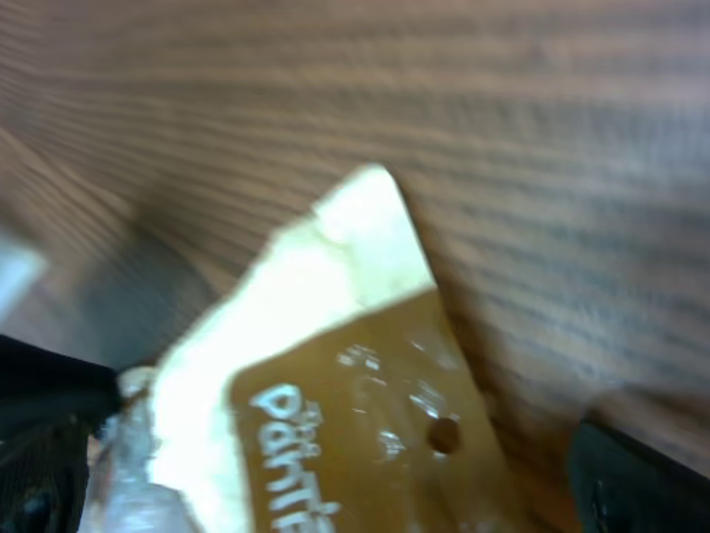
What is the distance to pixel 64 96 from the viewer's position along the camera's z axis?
0.872 feet

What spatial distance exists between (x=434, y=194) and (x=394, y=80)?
3.9 cm

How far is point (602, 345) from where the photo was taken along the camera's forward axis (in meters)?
0.116

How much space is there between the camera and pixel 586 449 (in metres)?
0.091

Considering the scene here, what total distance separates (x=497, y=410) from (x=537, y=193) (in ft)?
0.192

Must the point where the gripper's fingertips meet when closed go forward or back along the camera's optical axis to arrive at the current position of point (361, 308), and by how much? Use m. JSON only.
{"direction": "forward", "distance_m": 0.044}

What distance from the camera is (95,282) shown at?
241 mm

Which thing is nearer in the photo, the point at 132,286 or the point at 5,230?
the point at 5,230

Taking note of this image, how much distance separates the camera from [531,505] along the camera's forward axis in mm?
124

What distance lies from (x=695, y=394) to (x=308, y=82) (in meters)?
0.144

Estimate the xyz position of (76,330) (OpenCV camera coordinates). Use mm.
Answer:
(-149, 34, 250)

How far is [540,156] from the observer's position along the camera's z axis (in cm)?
12.5

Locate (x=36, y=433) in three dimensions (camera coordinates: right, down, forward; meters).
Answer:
(-0.052, 0.027, 0.076)

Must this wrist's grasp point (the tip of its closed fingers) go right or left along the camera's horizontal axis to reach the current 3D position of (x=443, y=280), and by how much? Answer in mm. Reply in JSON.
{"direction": "right", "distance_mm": 29}

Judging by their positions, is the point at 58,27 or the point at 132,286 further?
the point at 58,27

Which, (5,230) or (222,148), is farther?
(222,148)

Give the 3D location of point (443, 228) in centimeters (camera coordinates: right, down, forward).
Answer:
(2.5, -1.1, 13.9)

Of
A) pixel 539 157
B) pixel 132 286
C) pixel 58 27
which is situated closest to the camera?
pixel 539 157

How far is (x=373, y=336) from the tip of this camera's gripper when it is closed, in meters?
0.044

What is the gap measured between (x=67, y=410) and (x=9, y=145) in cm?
21.4

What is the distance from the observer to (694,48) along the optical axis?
0.354ft

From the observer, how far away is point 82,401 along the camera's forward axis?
7.46 inches

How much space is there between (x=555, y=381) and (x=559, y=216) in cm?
4.1

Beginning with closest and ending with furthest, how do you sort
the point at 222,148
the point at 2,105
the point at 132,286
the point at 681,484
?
the point at 681,484, the point at 222,148, the point at 132,286, the point at 2,105

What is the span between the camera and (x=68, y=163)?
26.0 cm

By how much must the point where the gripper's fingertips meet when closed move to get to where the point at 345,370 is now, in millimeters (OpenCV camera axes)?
(1, -5, 40)

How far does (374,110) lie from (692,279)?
0.097 metres
